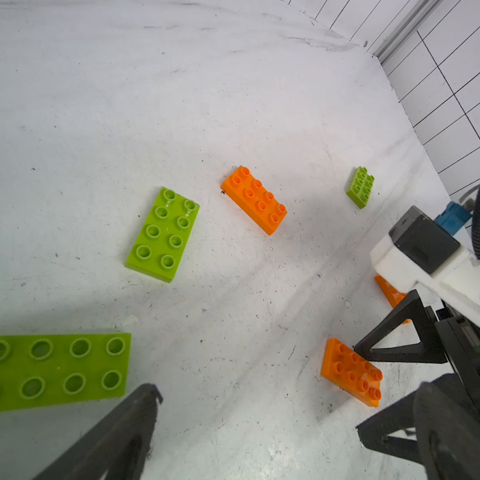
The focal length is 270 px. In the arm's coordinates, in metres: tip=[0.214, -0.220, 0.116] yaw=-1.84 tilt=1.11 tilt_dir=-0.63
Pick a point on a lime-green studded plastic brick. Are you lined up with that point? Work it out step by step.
Lime-green studded plastic brick: at (28, 371)
Where the gripper would land if lowered straight down: (181, 399)
Offset right in the picture ~ -0.079 m
Offset up in the picture ~ 0.010 m
Picture right, in the arm's axes = (cos(yaw), sin(yaw)) = (cos(-1.84), sin(-1.84)) = (-0.266, -0.964)
Picture up, in the arm's axes = (-sin(yaw), cos(yaw)) = (0.964, -0.266)
Move = offset right * picture right + offset up * picture up = -0.079 * (-0.266, -0.964) + 0.010 * (0.964, -0.266) = (0.031, 0.073) m
New position = tip + move = (0.214, -0.220) + (0.031, 0.073) = (0.245, -0.147) m
Distance to move = sqrt(0.031**2 + 0.073**2) = 0.079 m
Lined up (within 0.02 m)? 0.079 >= 0.02, so no
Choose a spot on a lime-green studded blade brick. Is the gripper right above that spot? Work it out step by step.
Lime-green studded blade brick: at (359, 192)
Where the gripper would land if lowered straight down: (181, 399)
Offset right in the picture ~ 0.199 m
Offset up in the picture ~ 0.233 m
Picture right, in the arm's axes = (cos(yaw), sin(yaw)) = (cos(-1.84), sin(-1.84)) = (-0.266, -0.964)
Picture up, in the arm's axes = (-sin(yaw), cos(yaw)) = (0.964, -0.266)
Move = offset right * picture right + offset up * picture up = 0.199 * (-0.266, -0.964) + 0.233 * (0.964, -0.266) = (0.172, -0.254) m
New position = tip + move = (0.214, -0.220) + (0.172, -0.254) = (0.386, -0.474) m
Distance to move = sqrt(0.172**2 + (-0.254)**2) = 0.307 m
Lined up (within 0.02 m)? 0.307 >= 0.02, so no
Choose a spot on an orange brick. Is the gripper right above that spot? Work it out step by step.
Orange brick: at (348, 371)
Where the gripper would land if lowered straight down: (181, 399)
Offset right in the picture ~ 0.137 m
Offset up in the picture ~ 0.021 m
Picture right, in the arm's axes = (cos(yaw), sin(yaw)) = (cos(-1.84), sin(-1.84)) = (-0.266, -0.964)
Picture up, in the arm's axes = (-sin(yaw), cos(yaw)) = (0.964, -0.266)
Move = offset right * picture right + offset up * picture up = 0.137 * (-0.266, -0.964) + 0.021 * (0.964, -0.266) = (-0.016, -0.138) m
New position = tip + move = (0.214, -0.220) + (-0.016, -0.138) = (0.198, -0.358) m
Distance to move = sqrt((-0.016)**2 + (-0.138)**2) = 0.139 m
Lined up (within 0.02 m)? 0.139 >= 0.02, so no
